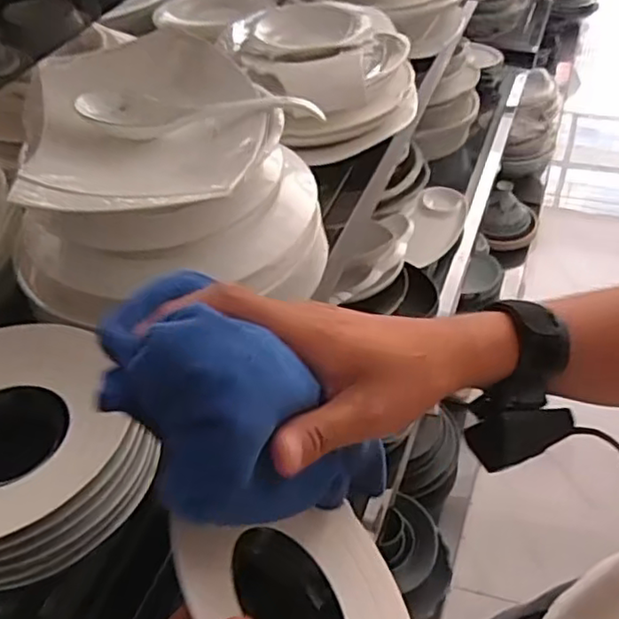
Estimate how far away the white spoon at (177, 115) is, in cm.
59.2
